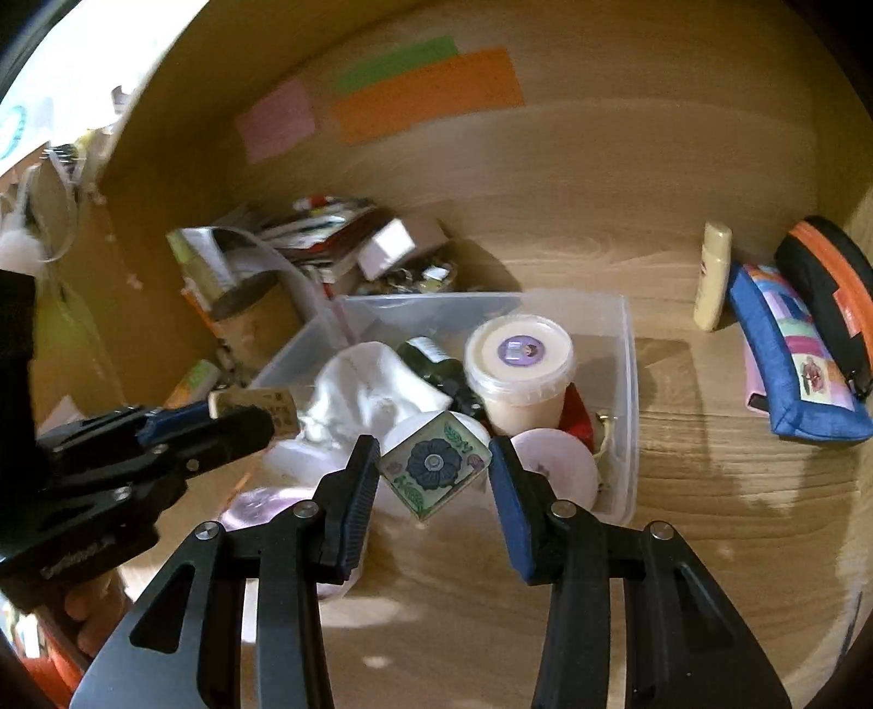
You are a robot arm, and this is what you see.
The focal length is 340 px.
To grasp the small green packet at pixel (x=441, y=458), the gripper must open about 0.03 metres.
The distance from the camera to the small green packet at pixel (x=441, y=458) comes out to 0.11 metres.
